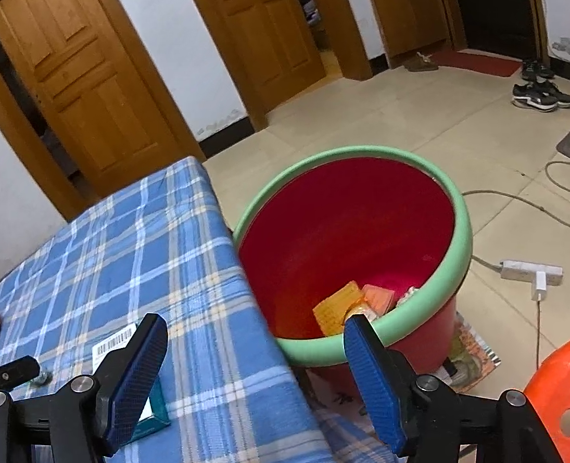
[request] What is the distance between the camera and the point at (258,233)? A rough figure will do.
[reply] Approx. 15 inches
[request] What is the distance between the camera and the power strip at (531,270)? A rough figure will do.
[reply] Approx. 25 inches
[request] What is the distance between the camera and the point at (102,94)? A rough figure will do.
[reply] Approx. 66 inches
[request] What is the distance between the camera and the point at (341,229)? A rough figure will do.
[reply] Approx. 16 inches
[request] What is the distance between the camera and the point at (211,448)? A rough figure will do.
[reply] Approx. 6 inches
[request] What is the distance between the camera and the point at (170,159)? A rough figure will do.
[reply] Approx. 80 inches
